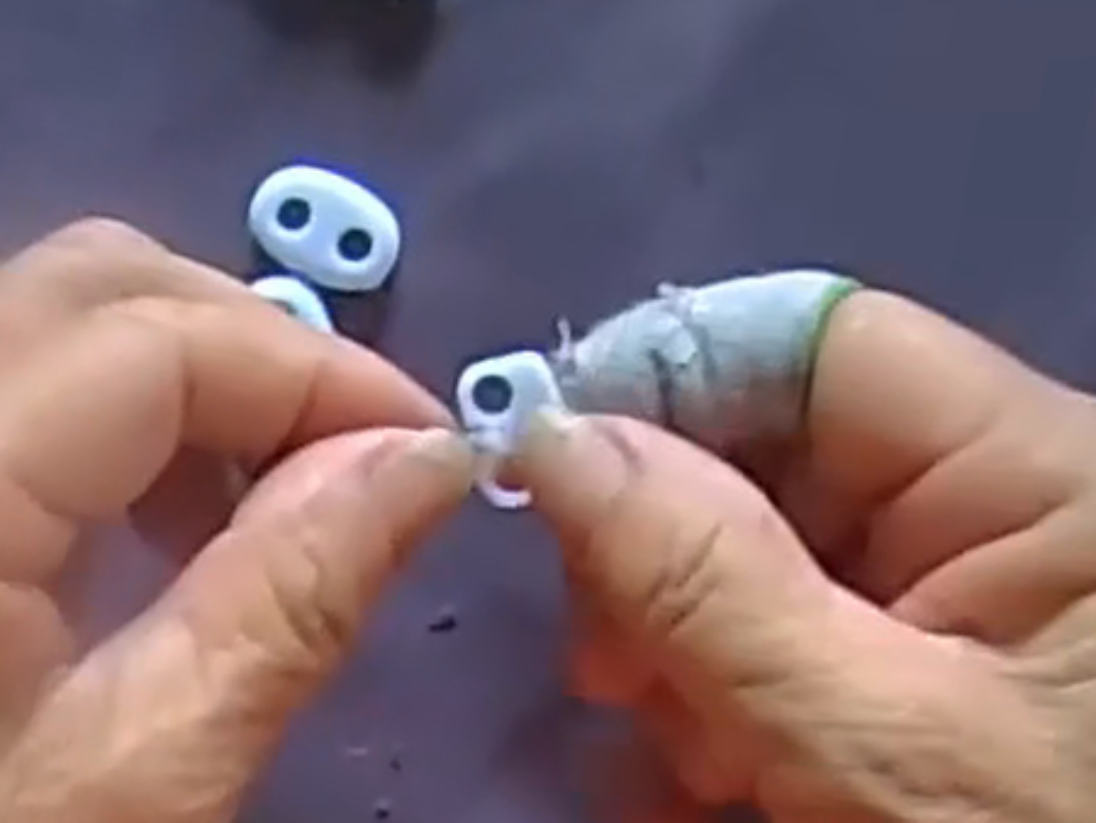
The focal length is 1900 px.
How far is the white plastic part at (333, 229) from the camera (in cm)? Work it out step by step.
Endpoints: (251, 195), (397, 264)
Real size ≈ 2.4 cm
Size in pixels = √((397 - 251)² + (264 - 195)²) = 161 px
Distance from the camera = focal length · real size / size in pixels = 1900 · 2.4 / 161 = 28.3 cm
